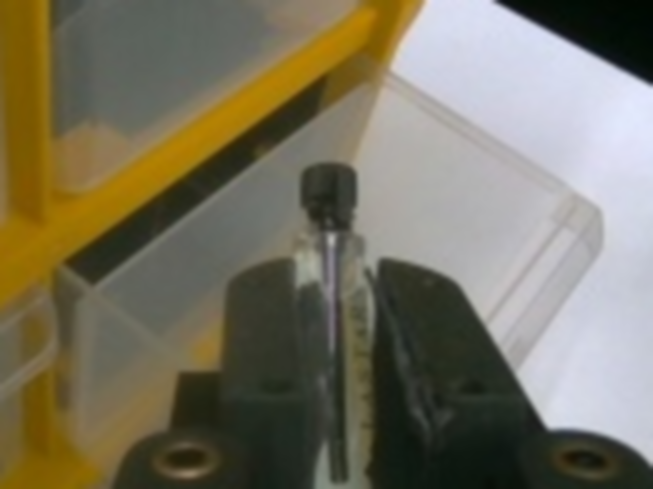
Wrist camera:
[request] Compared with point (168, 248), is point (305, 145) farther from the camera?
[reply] Yes.
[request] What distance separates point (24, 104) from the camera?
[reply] Around 13.3 cm.
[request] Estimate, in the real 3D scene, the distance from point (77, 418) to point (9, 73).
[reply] About 10.4 cm apart.
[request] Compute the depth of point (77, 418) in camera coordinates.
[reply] 20.3 cm, roughly.
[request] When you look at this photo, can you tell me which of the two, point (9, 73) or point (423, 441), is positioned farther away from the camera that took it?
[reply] Looks like point (9, 73).
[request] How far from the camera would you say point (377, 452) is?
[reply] Its depth is about 8.8 cm.
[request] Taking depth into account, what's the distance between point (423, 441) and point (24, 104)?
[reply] It comes to 9.2 cm.
